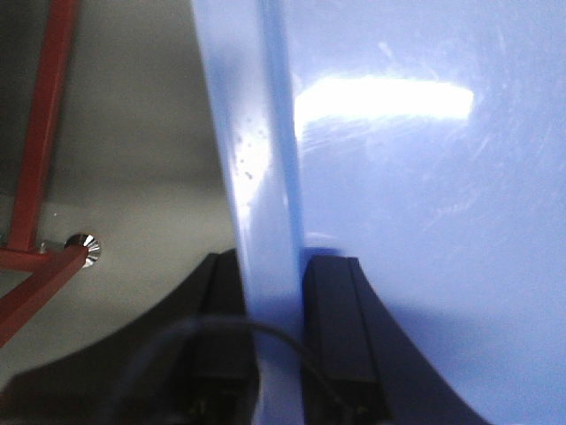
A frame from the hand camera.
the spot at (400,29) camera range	12 centimetres.
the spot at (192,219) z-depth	100 centimetres.
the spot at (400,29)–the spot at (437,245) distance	7 centimetres.
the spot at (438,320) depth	15 centimetres.
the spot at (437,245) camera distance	14 centimetres.
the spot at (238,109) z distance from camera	9 centimetres.
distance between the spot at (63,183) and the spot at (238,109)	94 centimetres.
